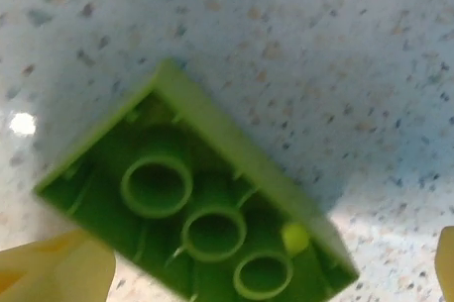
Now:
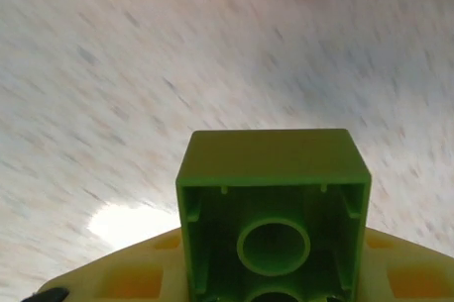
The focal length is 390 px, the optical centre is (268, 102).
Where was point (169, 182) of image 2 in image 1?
out of view
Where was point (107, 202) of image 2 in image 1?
out of view
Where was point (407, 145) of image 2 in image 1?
out of view
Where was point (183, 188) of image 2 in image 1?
on the gripper
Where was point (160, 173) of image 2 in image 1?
out of view
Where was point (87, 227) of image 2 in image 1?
out of view
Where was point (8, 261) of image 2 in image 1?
out of view
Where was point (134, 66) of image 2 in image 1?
out of view
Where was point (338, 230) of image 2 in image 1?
on the gripper
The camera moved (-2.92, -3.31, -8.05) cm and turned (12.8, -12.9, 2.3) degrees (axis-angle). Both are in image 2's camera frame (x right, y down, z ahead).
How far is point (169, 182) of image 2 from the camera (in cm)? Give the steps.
Same point in image 1: out of view, so can't triangulate
Depth by eye ≈ 17.4 cm
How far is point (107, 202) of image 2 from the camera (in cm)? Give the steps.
Same point in image 1: out of view, so can't triangulate
Depth by eye ≈ 17.7 cm
